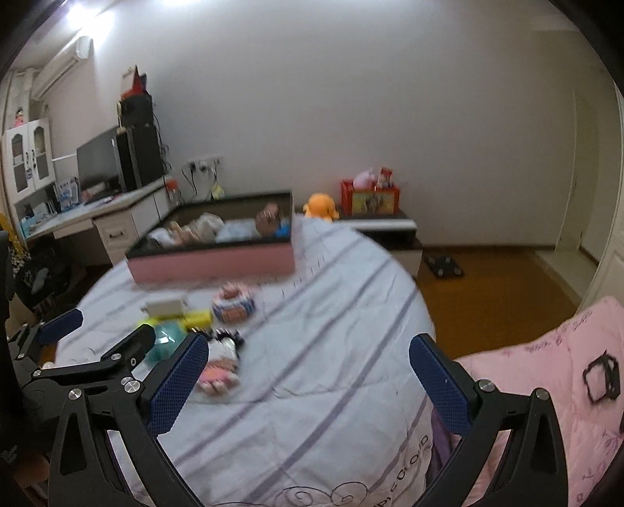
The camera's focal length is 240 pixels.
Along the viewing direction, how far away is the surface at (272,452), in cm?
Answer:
13.6 centimetres.
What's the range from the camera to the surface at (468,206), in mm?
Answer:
1521 millimetres.
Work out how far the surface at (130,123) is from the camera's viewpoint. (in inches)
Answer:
34.8 inches.
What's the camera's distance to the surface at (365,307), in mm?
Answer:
267 millimetres.
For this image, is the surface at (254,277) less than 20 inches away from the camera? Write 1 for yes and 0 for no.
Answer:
1
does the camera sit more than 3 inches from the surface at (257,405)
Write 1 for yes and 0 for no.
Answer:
1
